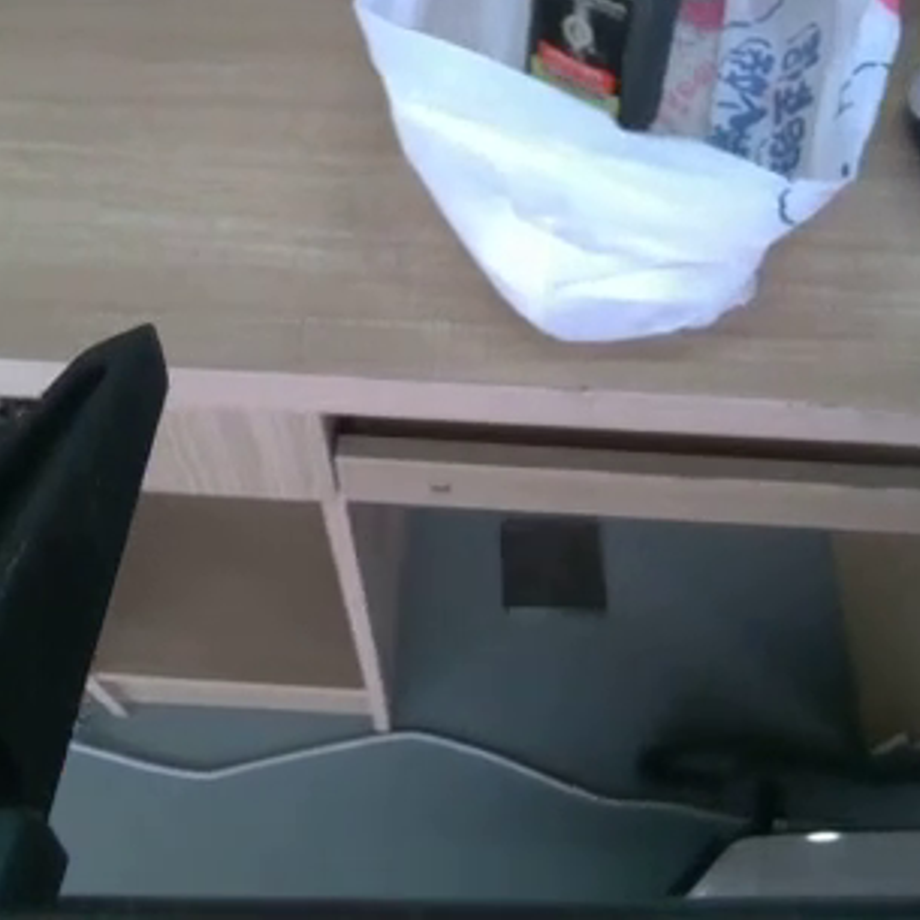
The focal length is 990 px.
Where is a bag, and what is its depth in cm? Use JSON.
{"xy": [616, 224], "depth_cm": 39.2}
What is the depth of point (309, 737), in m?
1.021
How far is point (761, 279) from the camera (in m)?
0.450
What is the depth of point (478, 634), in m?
1.082
